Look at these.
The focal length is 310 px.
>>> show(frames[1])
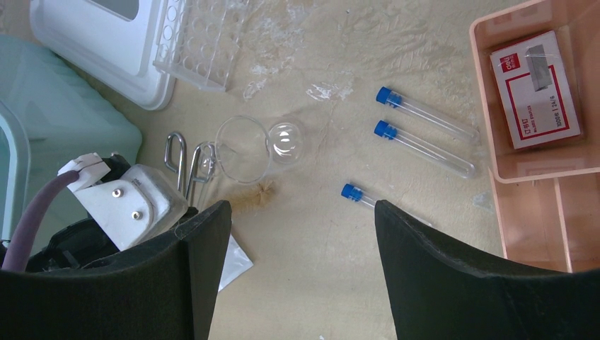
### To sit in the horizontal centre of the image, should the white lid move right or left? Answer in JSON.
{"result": "right"}

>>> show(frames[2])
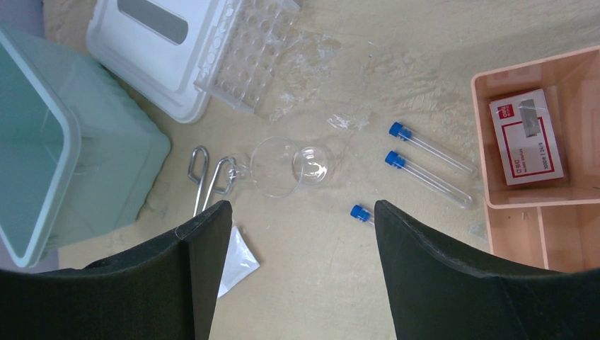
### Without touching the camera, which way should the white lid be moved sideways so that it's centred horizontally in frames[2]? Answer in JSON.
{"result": "right"}

